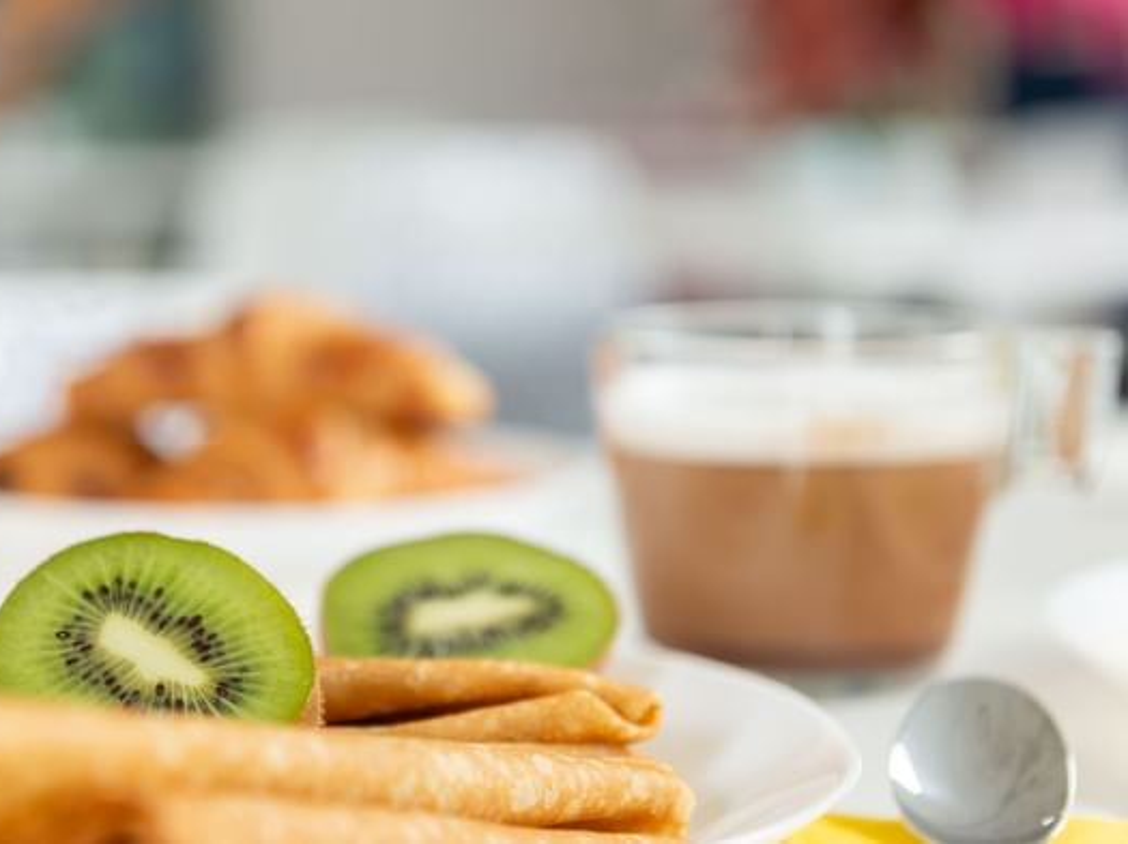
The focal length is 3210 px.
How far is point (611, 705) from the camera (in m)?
0.544
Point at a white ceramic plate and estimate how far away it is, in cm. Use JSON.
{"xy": [295, 527], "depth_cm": 79.9}
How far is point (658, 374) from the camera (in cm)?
70.2
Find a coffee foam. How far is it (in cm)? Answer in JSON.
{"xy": [806, 413], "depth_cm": 68.2}
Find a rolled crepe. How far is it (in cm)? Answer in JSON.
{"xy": [248, 761], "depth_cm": 46.3}
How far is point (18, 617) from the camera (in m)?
0.519
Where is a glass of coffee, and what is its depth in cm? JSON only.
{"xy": [828, 469], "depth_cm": 68.3}
